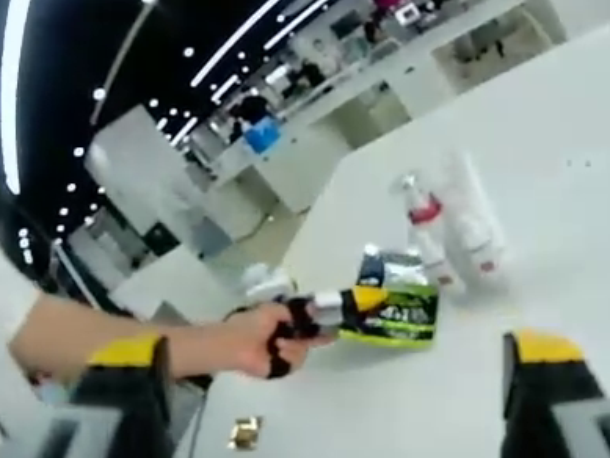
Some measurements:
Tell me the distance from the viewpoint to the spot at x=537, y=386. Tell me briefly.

The z-distance from the camera to the spot at x=537, y=386 is 6.6 cm.

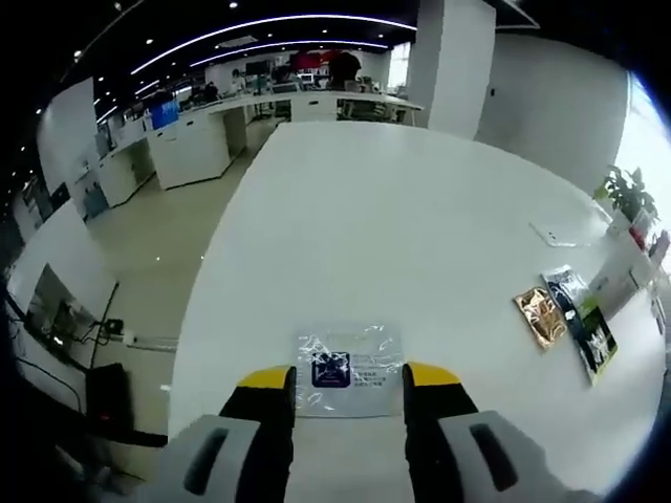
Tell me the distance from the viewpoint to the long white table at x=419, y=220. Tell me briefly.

The z-distance from the camera to the long white table at x=419, y=220 is 21.6 cm.

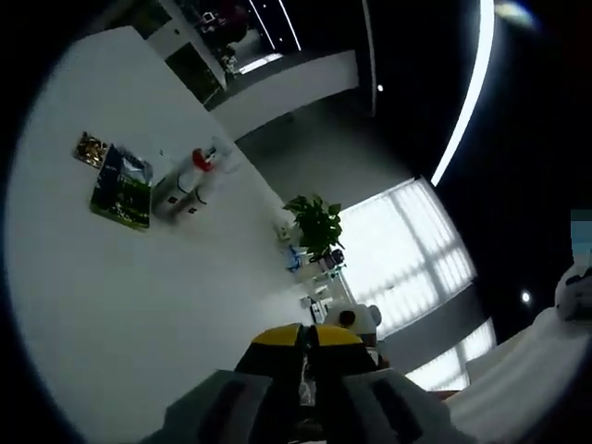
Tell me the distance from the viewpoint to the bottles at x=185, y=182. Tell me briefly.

The z-distance from the camera to the bottles at x=185, y=182 is 26.3 cm.

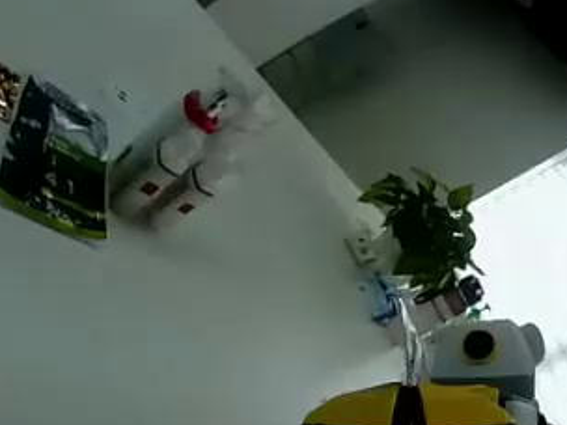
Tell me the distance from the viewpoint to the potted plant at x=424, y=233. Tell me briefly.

The z-distance from the camera to the potted plant at x=424, y=233 is 100.0 cm.

